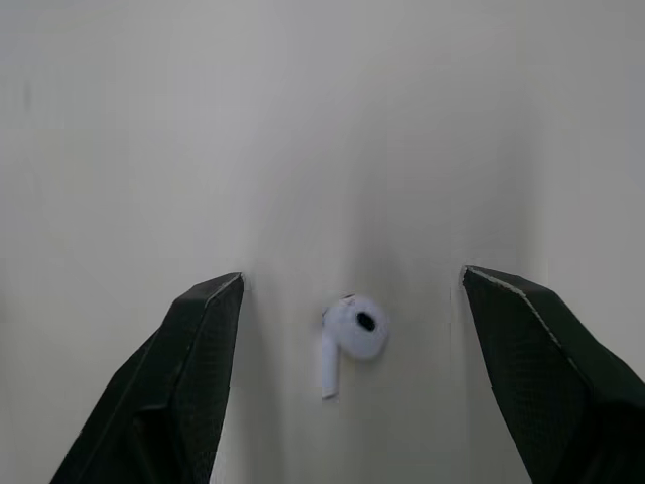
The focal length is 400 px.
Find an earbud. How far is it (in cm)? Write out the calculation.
Position in the image: (355, 323)
Edge pixels: (321, 347), (382, 347)
Apparent size = 382 - 321 = 61 px
True size: about 1.6 cm
Distance from the camera = focal length * true size / apparent size = 400 * 1.6 / 61 = 10.5 cm
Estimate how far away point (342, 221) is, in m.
0.105
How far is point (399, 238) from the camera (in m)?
0.105
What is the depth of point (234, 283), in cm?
9.3
